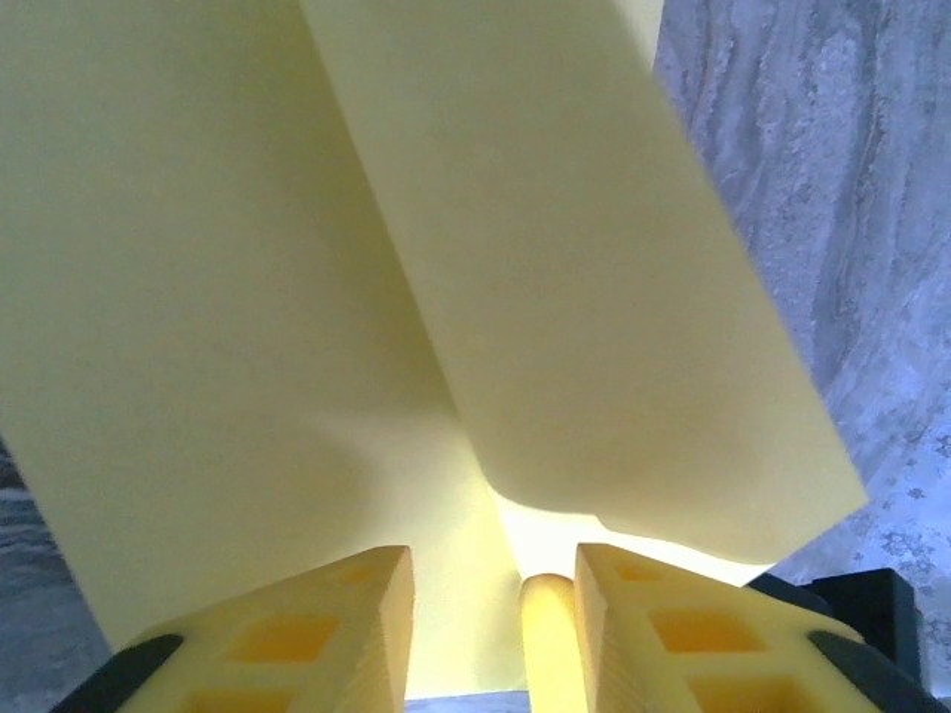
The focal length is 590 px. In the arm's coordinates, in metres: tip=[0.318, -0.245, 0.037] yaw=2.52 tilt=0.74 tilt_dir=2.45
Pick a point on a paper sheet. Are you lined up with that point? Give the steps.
Paper sheet: at (632, 389)
Spot straight below the gripper: (425, 519)
Error right in the picture ≈ 0.030 m
Error up in the picture ≈ 0.024 m
Picture right, in the arm's axes = (cos(yaw), sin(yaw)) = (cos(2.52), sin(2.52)) = (-0.813, 0.582)
Picture up, in the arm's axes = (-sin(yaw), cos(yaw)) = (-0.582, -0.813)
Move = error right · picture right + error up · picture up = 0.030 · (-0.813, 0.582) + 0.024 · (-0.582, -0.813) = (-0.038, -0.002) m
New position = tip + move = (0.318, -0.245) + (-0.038, -0.002) = (0.280, -0.247) m
Distance to move = √((-0.038)² + (-0.002)²) = 0.038 m
Lined up (within 0.02 m)? 0.038 ≥ 0.02, so no
